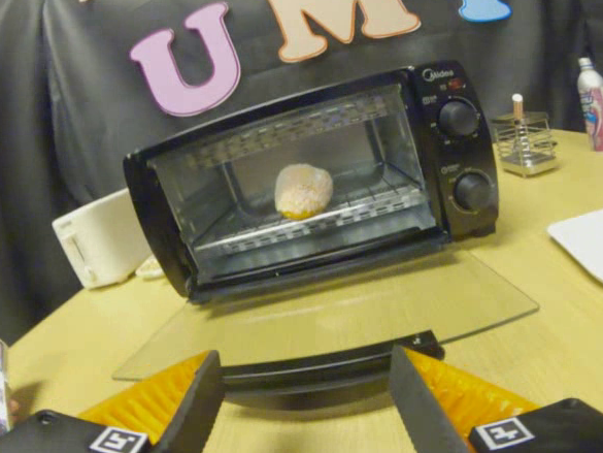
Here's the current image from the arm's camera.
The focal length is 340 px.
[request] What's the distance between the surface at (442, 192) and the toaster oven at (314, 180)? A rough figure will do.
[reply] 12 cm.
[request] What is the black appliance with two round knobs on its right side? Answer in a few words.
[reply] A toaster oven
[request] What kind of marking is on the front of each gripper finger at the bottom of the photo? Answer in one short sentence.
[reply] Each finger has a black-and-white square marker on it.
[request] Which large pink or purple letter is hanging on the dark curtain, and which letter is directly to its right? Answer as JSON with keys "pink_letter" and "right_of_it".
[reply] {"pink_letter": "U", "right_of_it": "M"}
